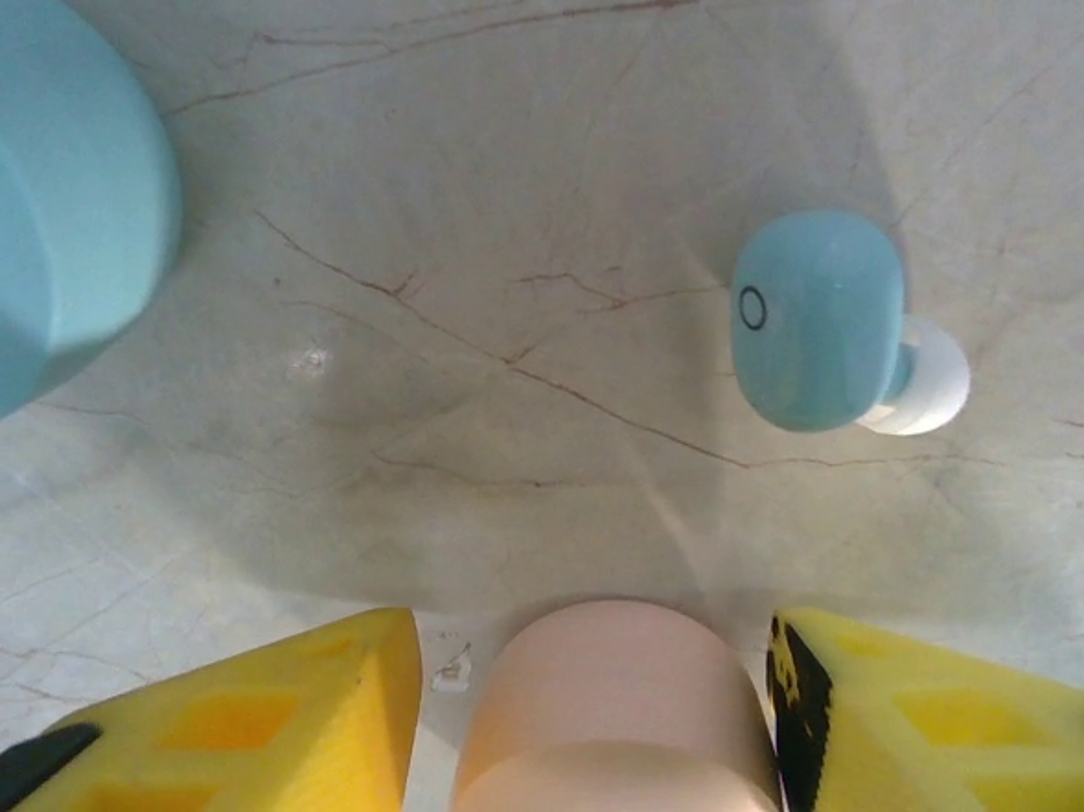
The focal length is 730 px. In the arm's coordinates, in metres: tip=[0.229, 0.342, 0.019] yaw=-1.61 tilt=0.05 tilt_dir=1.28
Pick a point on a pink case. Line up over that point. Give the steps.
Pink case: at (617, 702)
Where the gripper would land: (591, 645)
Gap right in the picture ~ 0.003 m
Gap up in the picture ~ 0.000 m
Picture right, in the arm's axes = (cos(yaw), sin(yaw)) = (cos(-1.61), sin(-1.61)) = (-0.039, -0.999)
Picture up, in the arm's axes = (-sin(yaw), cos(yaw)) = (0.999, -0.039)
Move = gap right * picture right + gap up * picture up = 0.003 * (-0.039, -0.999) + 0.000 * (0.999, -0.039) = (0.000, -0.003) m
Target = tip + move = (0.229, 0.342) + (0.000, -0.003) = (0.229, 0.339) m
Length of the move = sqrt(0.000**2 + (-0.003)**2) = 0.003 m
Lined up to begin with (within 0.02 m)? 0.003 < 0.02, so yes
